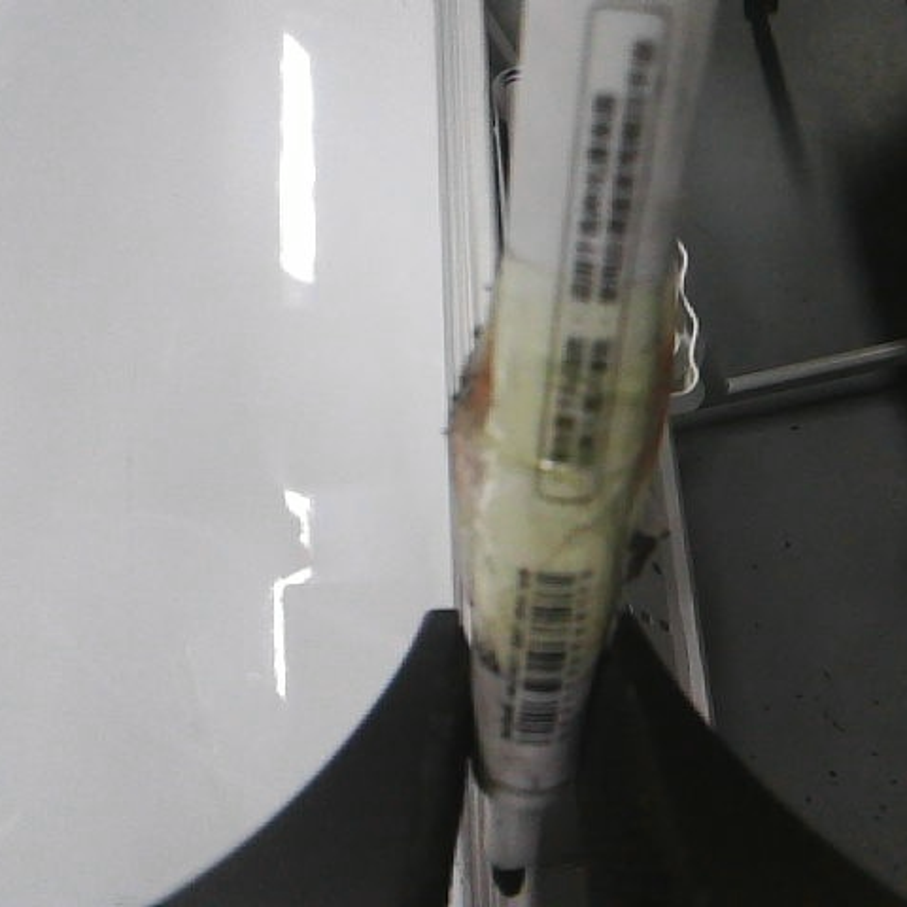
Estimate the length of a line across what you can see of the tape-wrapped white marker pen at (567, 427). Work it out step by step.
Real span ~ 1.9 cm
Opposite edges: (457, 408), (658, 443)
Span in the image = sqrt((658 - 457)**2 + (443 - 408)**2) = 204 px
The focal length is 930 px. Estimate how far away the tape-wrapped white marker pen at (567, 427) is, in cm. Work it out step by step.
Depth = focal length * real span / span in the image = 930 * 1.9 / 204 = 8.7 cm
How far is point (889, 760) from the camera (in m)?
0.97
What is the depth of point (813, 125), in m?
1.20
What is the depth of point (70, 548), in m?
0.23
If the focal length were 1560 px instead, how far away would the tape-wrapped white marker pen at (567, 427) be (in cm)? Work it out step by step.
Depth = focal length * real span / span in the image = 1560 * 1.9 / 204 = 14.5 cm
